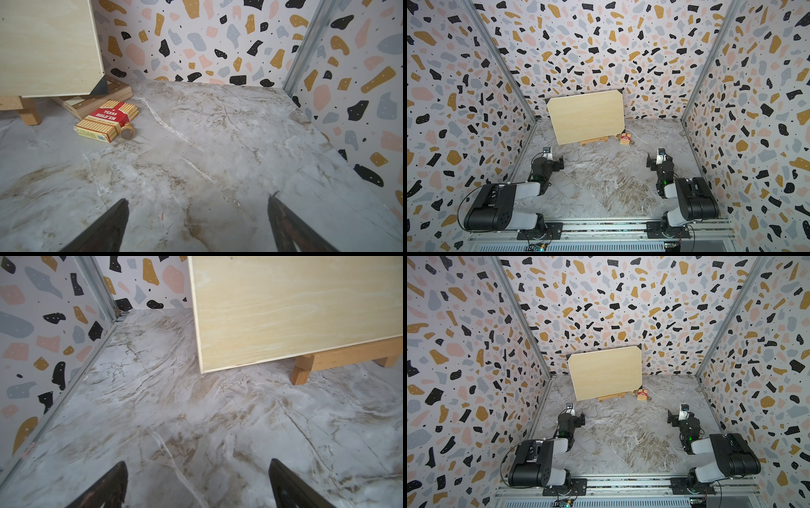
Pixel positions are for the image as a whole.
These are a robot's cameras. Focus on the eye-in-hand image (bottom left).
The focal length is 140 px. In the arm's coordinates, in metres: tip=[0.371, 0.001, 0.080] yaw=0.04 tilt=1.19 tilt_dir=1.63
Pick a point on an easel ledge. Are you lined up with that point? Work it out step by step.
Easel ledge: pixel (348, 356)
Going straight down, the gripper lands at: (202, 483)
Gap right in the picture ~ 0.187 m
Gap up in the picture ~ 0.117 m
Picture right, in the arm's axes = (cos(yaw), sin(yaw)) = (cos(0.04), sin(0.04)) = (0.999, 0.040)
Picture up, in the arm's axes = (-sin(yaw), cos(yaw)) = (-0.040, 0.999)
Move = gap right * picture right + gap up * picture up = 0.187 * (0.999, 0.040) + 0.117 * (-0.040, 0.999) = (0.182, 0.124) m
Goal = tip + move = (0.371, 0.001) + (0.182, 0.124) = (0.553, 0.125) m
Length of the move = sqrt(0.182**2 + 0.124**2) = 0.220 m
Lined up (within 0.02 m)? 0.220 >= 0.02, so no
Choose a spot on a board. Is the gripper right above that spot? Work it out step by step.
Board: pixel (294, 310)
Going straight down, the gripper lands at: (202, 483)
Gap right in the picture ~ 0.108 m
Gap up in the picture ~ 0.137 m
Picture right, in the arm's axes = (cos(yaw), sin(yaw)) = (cos(0.04), sin(0.04)) = (0.999, 0.040)
Picture up, in the arm's axes = (-sin(yaw), cos(yaw)) = (-0.040, 0.999)
Move = gap right * picture right + gap up * picture up = 0.108 * (0.999, 0.040) + 0.137 * (-0.040, 0.999) = (0.102, 0.141) m
Goal = tip + move = (0.371, 0.001) + (0.102, 0.141) = (0.473, 0.142) m
Length of the move = sqrt(0.102**2 + 0.141**2) = 0.174 m
Lined up (within 0.02 m)? 0.174 >= 0.02, so no
